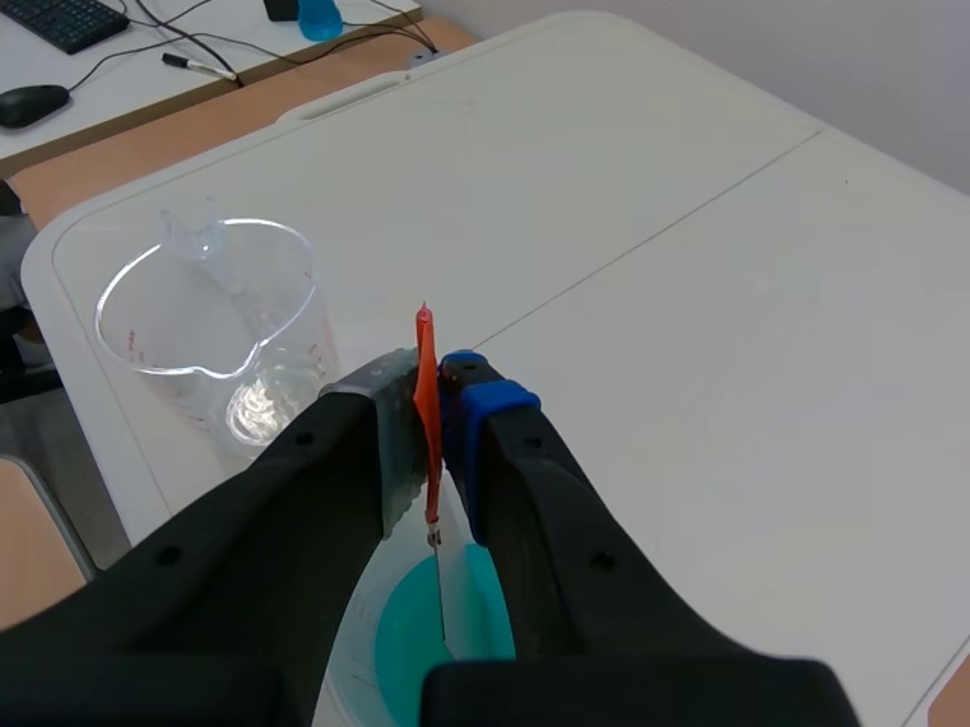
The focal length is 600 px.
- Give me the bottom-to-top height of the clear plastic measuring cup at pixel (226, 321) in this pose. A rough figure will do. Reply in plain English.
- Its top is 4 inches up.
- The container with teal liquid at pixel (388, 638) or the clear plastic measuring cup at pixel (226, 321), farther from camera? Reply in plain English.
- That would be the clear plastic measuring cup.
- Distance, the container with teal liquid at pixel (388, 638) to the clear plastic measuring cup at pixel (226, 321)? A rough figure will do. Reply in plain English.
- It comes to 7 inches.
